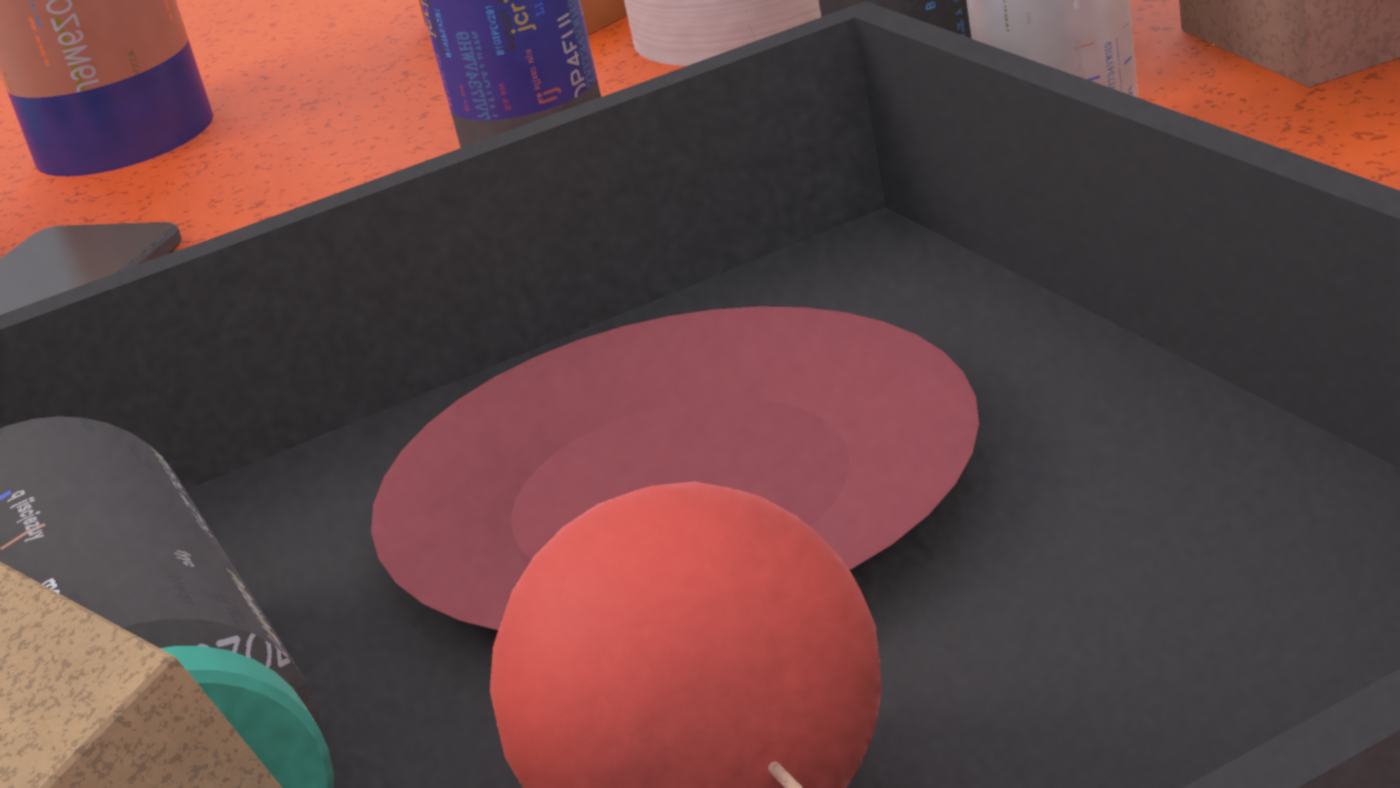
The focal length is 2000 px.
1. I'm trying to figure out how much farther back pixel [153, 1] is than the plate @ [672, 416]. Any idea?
316 millimeters.
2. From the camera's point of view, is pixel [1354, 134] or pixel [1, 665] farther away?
Pixel [1354, 134].
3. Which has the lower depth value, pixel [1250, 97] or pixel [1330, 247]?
Pixel [1330, 247].
